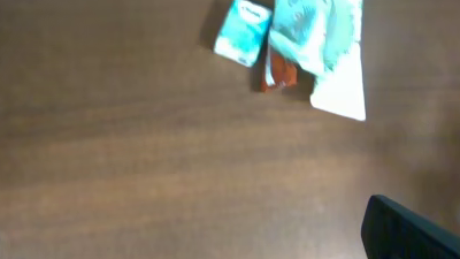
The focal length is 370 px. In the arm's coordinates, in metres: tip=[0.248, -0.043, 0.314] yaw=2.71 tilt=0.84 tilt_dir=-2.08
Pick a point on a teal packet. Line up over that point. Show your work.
Teal packet: pixel (297, 39)
Where the gripper would land: (152, 231)
Gap right in the picture ≈ 0.157 m
Gap up in the picture ≈ 0.204 m
Picture right, in the arm's axes = (cos(yaw), sin(yaw)) = (cos(2.71), sin(2.71)) = (-0.908, 0.418)
Picture up, in the arm's axes = (-sin(yaw), cos(yaw)) = (-0.418, -0.908)
Move = gap right × picture right + gap up × picture up = 0.157 × (-0.908, 0.418) + 0.204 × (-0.418, -0.908) = (-0.228, -0.120) m
Goal = tip + move = (0.248, -0.043) + (-0.228, -0.120) = (0.020, -0.163) m
Length of the move = √((-0.228)² + (-0.120)²) = 0.258 m
Lined up before the move (within 0.02 m)? 0.258 ≥ 0.02, so no
